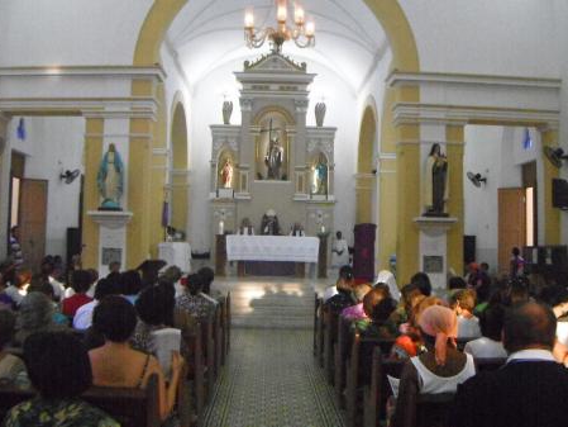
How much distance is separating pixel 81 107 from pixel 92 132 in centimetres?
46

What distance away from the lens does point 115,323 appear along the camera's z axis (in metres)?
2.86

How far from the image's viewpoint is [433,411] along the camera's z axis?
2893 mm

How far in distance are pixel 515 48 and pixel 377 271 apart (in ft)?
15.5

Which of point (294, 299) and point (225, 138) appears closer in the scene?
point (294, 299)

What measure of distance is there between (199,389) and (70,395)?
2887 mm

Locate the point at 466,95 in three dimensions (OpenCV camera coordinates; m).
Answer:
(2.91, -1.88, 10.44)

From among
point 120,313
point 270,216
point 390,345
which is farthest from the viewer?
point 270,216

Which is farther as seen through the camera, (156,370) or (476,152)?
(476,152)

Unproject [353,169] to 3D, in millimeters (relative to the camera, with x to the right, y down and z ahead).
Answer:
(1957, -1246, 18390)

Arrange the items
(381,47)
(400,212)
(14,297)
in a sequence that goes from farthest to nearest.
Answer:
1. (381,47)
2. (400,212)
3. (14,297)

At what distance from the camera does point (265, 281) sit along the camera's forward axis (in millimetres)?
12980

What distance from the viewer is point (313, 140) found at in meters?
17.5

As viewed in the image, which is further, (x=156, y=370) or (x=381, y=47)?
(x=381, y=47)

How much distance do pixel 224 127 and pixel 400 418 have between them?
14885mm

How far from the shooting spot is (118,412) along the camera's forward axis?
2.61m

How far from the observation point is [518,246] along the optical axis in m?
13.9

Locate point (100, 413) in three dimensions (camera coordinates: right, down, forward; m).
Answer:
(-0.57, 0.62, 2.04)

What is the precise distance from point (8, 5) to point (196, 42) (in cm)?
544

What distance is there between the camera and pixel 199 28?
14.7m

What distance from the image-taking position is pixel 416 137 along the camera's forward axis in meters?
10.3

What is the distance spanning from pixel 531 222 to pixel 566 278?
451 cm

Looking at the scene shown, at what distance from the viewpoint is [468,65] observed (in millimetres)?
10482
